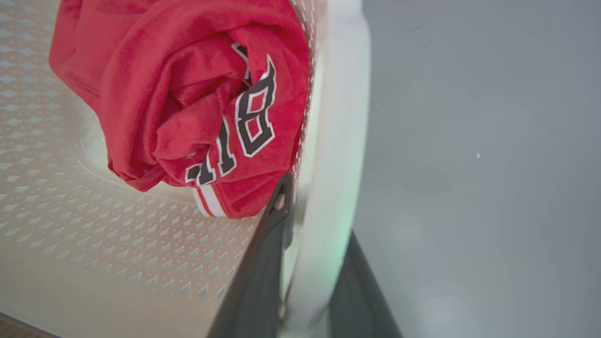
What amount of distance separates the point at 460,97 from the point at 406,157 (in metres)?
0.067

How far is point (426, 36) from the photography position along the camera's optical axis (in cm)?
18.8

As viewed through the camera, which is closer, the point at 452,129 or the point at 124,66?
the point at 124,66

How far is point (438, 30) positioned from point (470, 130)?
89mm

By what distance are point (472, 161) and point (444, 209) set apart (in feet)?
0.172

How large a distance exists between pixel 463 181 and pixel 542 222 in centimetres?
9.5

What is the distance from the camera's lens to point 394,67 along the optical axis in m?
0.198

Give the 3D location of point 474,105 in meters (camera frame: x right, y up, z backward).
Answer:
(0.152, 0.053, -0.197)

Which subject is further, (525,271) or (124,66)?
(525,271)

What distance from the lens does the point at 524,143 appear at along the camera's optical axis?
199mm

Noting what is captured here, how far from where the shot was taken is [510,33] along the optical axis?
6.97 inches

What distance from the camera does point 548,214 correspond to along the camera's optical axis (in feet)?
0.705

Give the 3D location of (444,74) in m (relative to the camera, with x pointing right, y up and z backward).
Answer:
(0.123, 0.079, -0.194)

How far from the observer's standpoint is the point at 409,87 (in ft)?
0.657

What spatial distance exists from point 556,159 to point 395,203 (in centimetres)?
14.7

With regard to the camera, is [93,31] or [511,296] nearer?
[93,31]

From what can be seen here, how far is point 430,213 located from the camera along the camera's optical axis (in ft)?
0.757

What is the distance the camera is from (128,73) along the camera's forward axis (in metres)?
0.142

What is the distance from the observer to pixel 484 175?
0.696ft

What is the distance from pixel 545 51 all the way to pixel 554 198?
13.6 cm

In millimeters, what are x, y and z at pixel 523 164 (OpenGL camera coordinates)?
(205, 3, -204)
